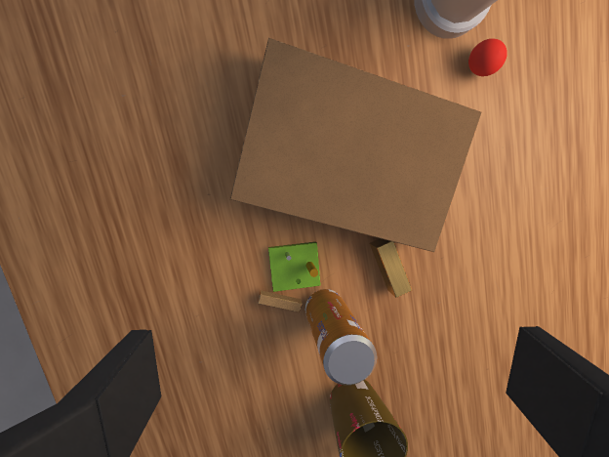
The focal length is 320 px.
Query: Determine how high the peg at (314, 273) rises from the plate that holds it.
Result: 34 millimeters
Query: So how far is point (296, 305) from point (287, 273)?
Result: 42 millimeters
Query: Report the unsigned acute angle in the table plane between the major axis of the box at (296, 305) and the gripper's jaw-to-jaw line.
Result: 16°
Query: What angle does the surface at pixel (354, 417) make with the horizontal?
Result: 86°
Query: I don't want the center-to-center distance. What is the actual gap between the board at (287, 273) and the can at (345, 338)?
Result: 7 millimeters
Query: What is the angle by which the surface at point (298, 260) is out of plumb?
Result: 90°
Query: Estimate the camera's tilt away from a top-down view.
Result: 12°
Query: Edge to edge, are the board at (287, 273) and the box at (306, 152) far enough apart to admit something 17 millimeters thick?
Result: yes
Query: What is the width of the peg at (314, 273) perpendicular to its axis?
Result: 10 millimeters
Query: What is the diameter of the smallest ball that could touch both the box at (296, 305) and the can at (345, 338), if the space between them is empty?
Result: 8 millimeters
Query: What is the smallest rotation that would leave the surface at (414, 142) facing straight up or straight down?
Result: 0°
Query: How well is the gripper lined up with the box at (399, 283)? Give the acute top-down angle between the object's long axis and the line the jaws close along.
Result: 67°
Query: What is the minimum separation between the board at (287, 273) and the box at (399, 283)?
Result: 71 millimeters
